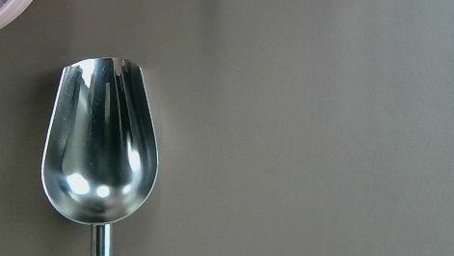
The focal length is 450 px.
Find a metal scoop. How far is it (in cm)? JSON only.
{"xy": [101, 155], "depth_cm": 38.8}
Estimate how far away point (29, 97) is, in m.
0.41
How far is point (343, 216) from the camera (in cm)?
42.1
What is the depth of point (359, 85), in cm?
42.5
